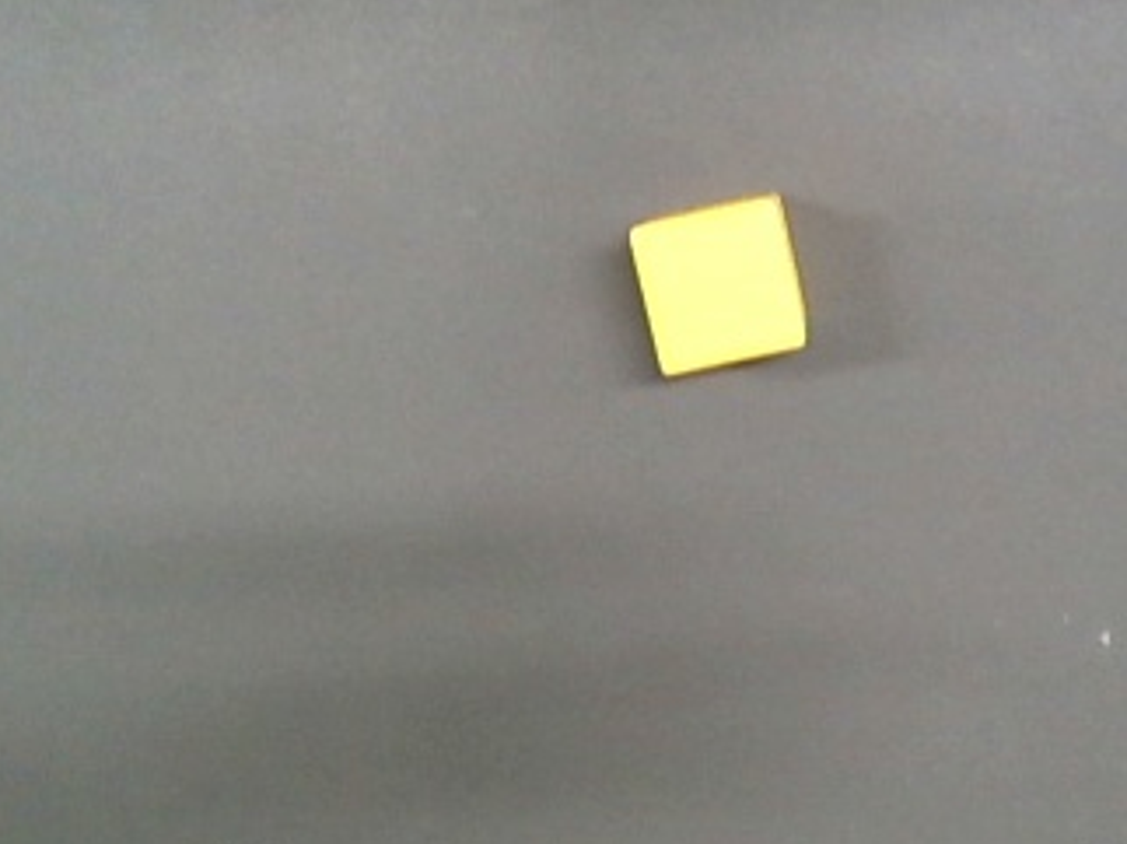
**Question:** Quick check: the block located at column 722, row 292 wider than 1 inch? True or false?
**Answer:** true

